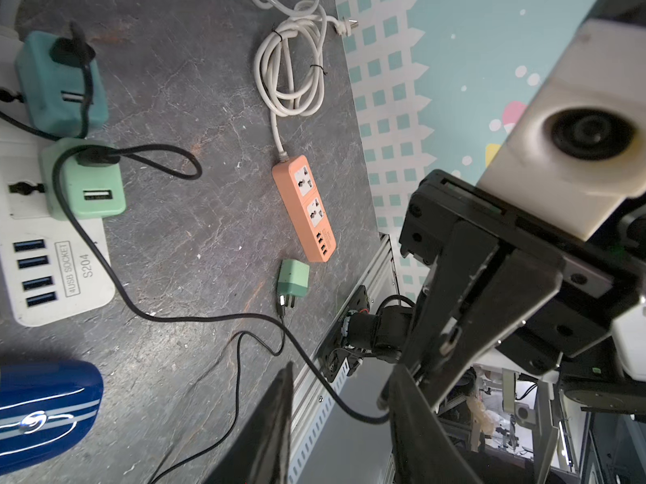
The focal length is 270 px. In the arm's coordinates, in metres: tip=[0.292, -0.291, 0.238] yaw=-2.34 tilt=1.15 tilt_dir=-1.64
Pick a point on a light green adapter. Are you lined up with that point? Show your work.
Light green adapter: at (87, 184)
Where the gripper would land if lowered straight down: (88, 331)
Error right in the image ≈ -0.035 m
Error up in the image ≈ 0.085 m
Image right, in the arm's axes = (cos(yaw), sin(yaw)) = (cos(-2.34), sin(-2.34)) = (-0.696, -0.718)
Image up, in the arm's axes = (-sin(yaw), cos(yaw)) = (0.718, -0.696)
Move = error right × image right + error up × image up = -0.035 × (-0.696, -0.718) + 0.085 × (0.718, -0.696) = (0.085, -0.034) m
Goal = tip + move = (0.292, -0.291) + (0.085, -0.034) = (0.377, -0.325) m
Length of the move = √(0.085² + (-0.034)²) = 0.092 m
Lined up (within 0.02 m)? 0.092 ≥ 0.02, so no
